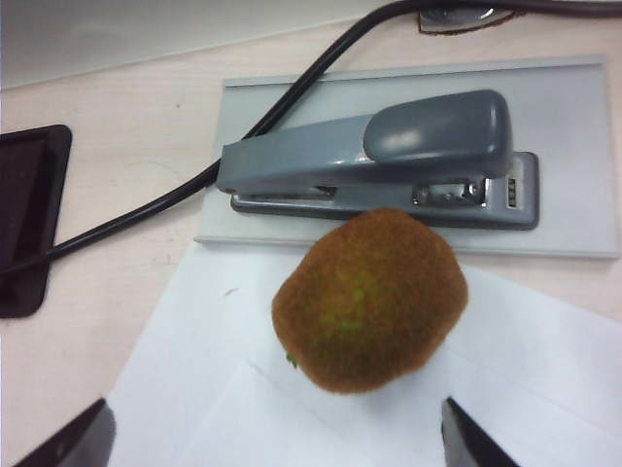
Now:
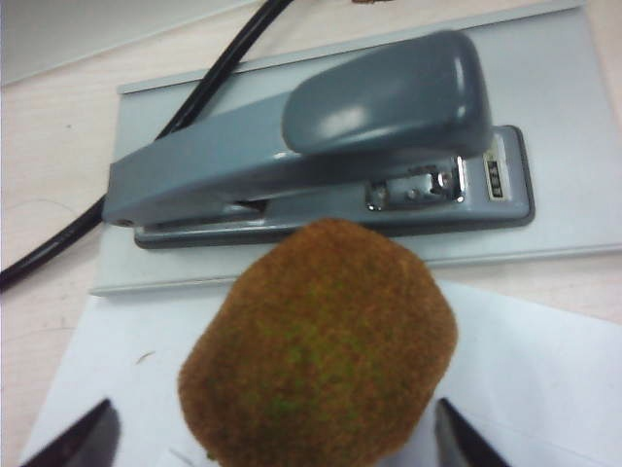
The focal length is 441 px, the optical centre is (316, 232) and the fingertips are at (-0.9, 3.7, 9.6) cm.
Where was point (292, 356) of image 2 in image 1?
[358, 295]
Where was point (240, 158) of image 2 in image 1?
[330, 157]
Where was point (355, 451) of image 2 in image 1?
[390, 362]
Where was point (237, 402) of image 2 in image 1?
[318, 320]
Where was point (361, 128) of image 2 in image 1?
[419, 150]
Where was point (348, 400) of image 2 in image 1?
[390, 328]
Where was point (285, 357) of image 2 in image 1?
[353, 295]
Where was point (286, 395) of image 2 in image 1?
[351, 319]
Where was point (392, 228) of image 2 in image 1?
[429, 219]
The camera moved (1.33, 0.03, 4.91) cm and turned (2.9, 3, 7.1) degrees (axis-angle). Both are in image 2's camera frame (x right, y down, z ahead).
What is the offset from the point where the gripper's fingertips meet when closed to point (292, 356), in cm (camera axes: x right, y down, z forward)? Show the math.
In image 1: (358, 295)
Lens distortion: small
With the camera's turn undone = (358, 295) rotated by (-2.9, -3, -7.1) degrees = (344, 313)
Disparity in x = 344 − 292 = 52 px
Pixels from centre = 344 − 316 = 28 px
Depth = (focal length × move right − pixels from centre × move ahead) ÷ disparity = (441 × 1.33 − 28 × 4.91) ÷ 52 = (586.53 − 137.48) ÷ 52 = 449.05 ÷ 52 = 8.6 cm
Right of the camera = (x − centre x) × depth ÷ focal length = (292 − 316) × 8.6 ÷ 441 = -0.5 cm
Down from the camera = (y − centre y) × depth ÷ focal length = (356 − 232) × 8.6 ÷ 441 = 2.4 cm
From the fingertips = (right, down, depth) − fingertips = (-0.5, 2.4, 8.6) − (-0.9, 3.7, 9.6) = (0.4, -1.3, -1.0) cm
Is that point where the fingertips would close? maybe
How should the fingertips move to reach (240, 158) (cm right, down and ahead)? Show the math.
In image 1: (330, 157)
Lens distortion: small
With the camera's turn undone = (330, 157) rotated by (-2.9, -3, -7.1) degrees = (299, 180)
Disparity in x = 299 − 240 = 59 px
Pixels from centre = 299 − 316 = -17 px
Depth = (focal length × move right − pixels from centre × move ahead) ÷ disparity = (441 × 1.33 − (-17) × 4.91) ÷ 59 = (586.53 − (-83.47)) ÷ 59 = 670 ÷ 59 = 11.4 cm
Right of the camera = (x − centre x) × depth ÷ focal length = (240 − 316) × 11.4 ÷ 441 = -2.0 cm
Down from the camera = (y − centre y) × depth ÷ focal length = (158 − 232) × 11.4 ÷ 441 = -1.9 cm
From the fingertips = (right, down, depth) − fingertips = (-2.0, -1.9, 11.4) − (-0.9, 3.7, 9.6) = (-1.1, -5.6, 1.8) cm
Is that point where the fingertips would close? no
